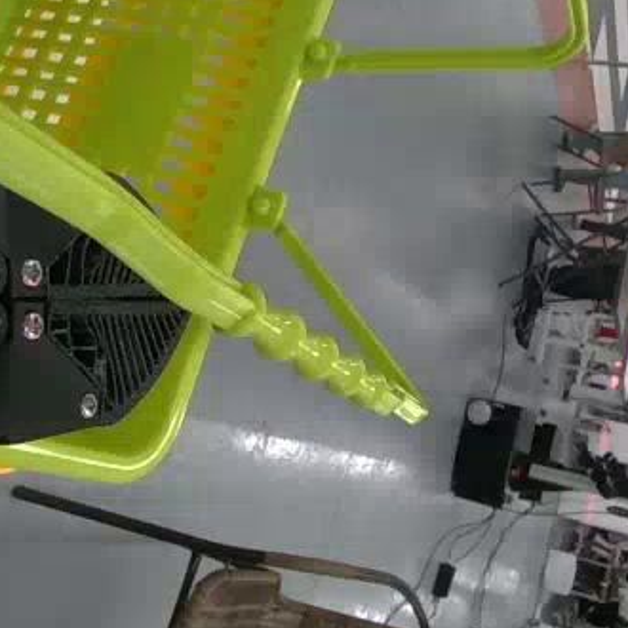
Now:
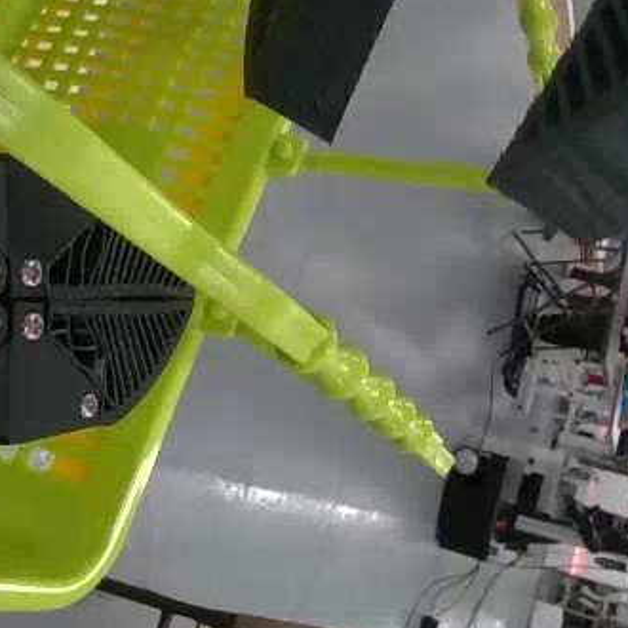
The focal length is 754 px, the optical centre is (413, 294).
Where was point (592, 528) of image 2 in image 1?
[605, 474]
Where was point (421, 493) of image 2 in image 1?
[437, 444]
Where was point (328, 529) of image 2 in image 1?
[346, 479]
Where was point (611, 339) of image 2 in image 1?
[623, 288]
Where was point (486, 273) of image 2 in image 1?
[496, 224]
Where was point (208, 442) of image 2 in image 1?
[228, 392]
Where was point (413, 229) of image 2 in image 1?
[423, 180]
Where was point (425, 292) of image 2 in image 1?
[436, 244]
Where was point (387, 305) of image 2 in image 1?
[399, 257]
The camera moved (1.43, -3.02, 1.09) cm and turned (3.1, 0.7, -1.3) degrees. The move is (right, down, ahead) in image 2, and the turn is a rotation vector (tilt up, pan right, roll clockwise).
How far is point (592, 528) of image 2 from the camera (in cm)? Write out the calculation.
Match in image 1: (605, 474)
Lens distortion: small
Corrected for the turn = (605, 474) rotated by (-3.1, -0.7, 1.3) degrees = (593, 521)
Parallax in y = 521 − 528 = -7 px, too small to triangulate
Depth ≈ 410.4 cm
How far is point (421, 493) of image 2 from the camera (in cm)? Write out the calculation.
Match in image 1: (437, 444)
Lens distortion: small
Corrected for the turn = (437, 444) rotated by (-3.1, -0.7, 1.3) degrees = (424, 487)
Parallax in y = 487 − 493 = -6 px, too small to triangulate
Depth ≈ 387.0 cm
